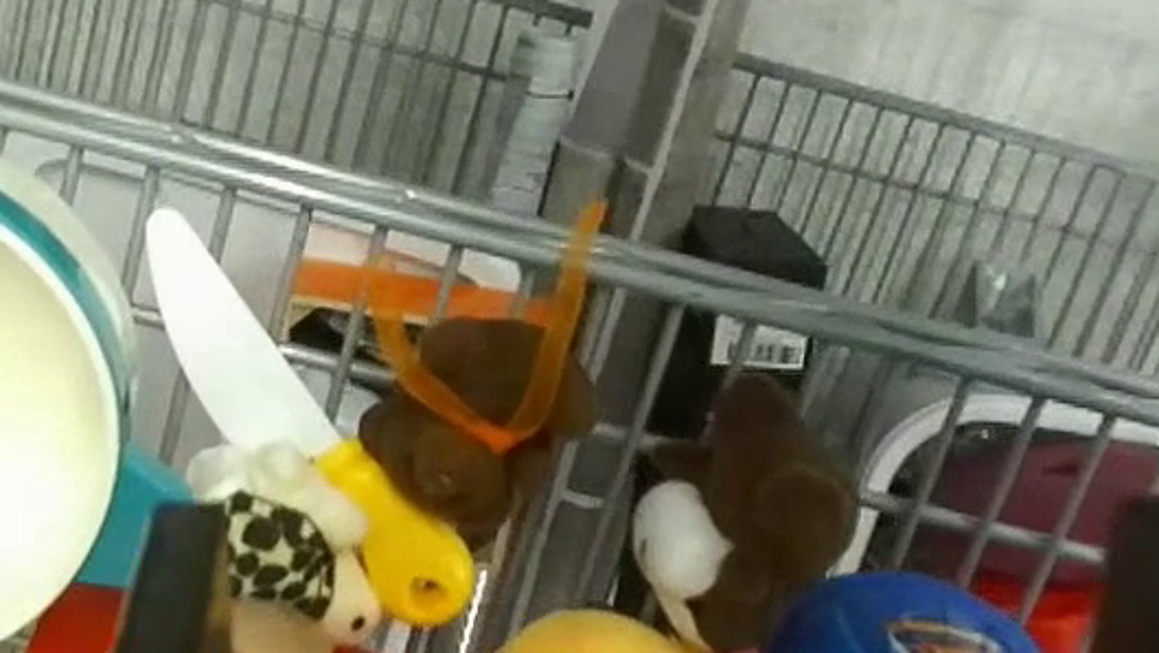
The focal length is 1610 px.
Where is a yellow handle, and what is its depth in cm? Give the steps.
Location: (419, 562)
Edges: (365, 450), (445, 621)
Size in pixels = √((445 − 365)² + (621 − 450)²) = 189 px
Real size ≈ 5.2 cm
Distance from the camera = focal length × real size ÷ size in pixels = 1610 × 5.2 ÷ 189 = 44.3 cm
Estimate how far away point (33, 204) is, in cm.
37.5
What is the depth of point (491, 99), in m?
1.03
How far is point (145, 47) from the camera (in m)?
1.05
